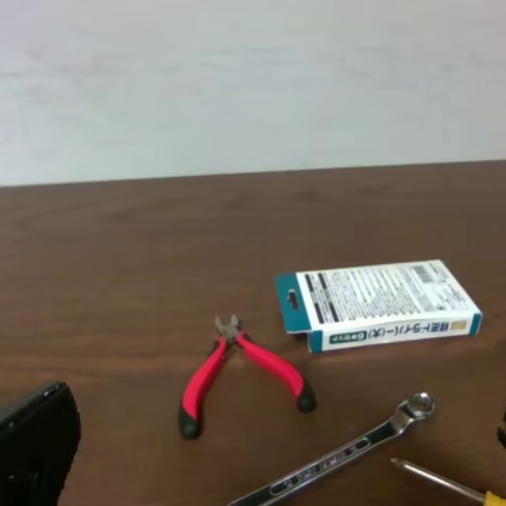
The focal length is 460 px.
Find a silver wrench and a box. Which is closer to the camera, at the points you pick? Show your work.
Silver wrench: at (416, 408), depth: about 28.8 cm
Box: at (391, 302), depth: about 35.0 cm
Depths: 28.8 < 35.0
Closer: silver wrench
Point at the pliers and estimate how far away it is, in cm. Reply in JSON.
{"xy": [232, 336], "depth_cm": 34.2}
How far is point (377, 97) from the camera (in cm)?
56.4
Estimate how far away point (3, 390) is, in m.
0.31
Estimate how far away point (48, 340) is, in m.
0.35
